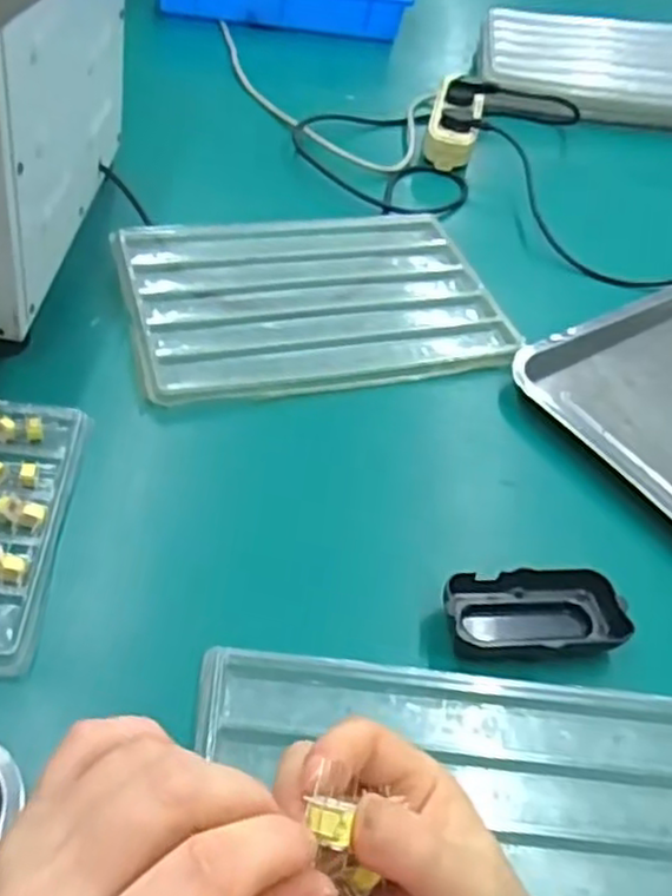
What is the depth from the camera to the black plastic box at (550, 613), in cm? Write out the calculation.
Edges: (447, 619), (625, 608)
Physical span across the view ≈ 11.2 cm
Span in the image = √((625 − 447)² + (619 − 608)²) = 178 px
Focal length ≈ 790 px
Depth = focal length × physical span / span in the image = 790 × 11.2 / 178 = 49.7 cm
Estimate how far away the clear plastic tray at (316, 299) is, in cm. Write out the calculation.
Edges: (132, 343), (510, 319)
Physical span across the view ≈ 33.7 cm
Span in the image = √((510 − 132)² + (343 − 319)²) = 379 px
Depth = focal length × physical span / span in the image = 790 × 33.7 / 379 = 70.2 cm
